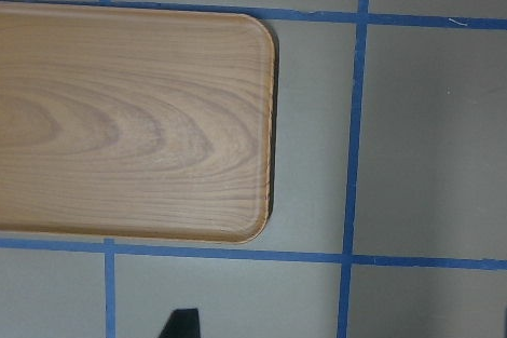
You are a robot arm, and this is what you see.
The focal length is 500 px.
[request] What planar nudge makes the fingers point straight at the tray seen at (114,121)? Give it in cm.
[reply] 20.7 centimeters to the left / 3.8 centimeters up
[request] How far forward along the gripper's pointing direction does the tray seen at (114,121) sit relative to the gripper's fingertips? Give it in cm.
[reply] around 33.6 centimeters
